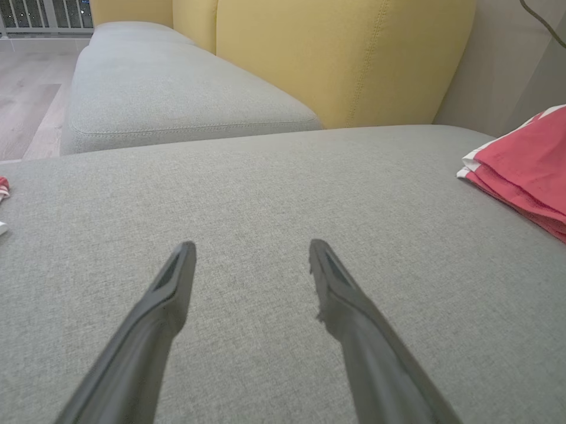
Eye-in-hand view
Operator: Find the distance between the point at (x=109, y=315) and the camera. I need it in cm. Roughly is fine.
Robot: 15 cm
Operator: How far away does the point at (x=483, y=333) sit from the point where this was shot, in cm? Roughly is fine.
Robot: 20 cm
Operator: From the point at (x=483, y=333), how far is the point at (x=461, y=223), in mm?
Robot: 121 mm
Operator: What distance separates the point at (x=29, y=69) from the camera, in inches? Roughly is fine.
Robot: 84 in
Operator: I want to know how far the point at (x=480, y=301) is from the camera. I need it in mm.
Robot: 218 mm
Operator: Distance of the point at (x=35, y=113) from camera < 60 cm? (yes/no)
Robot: no
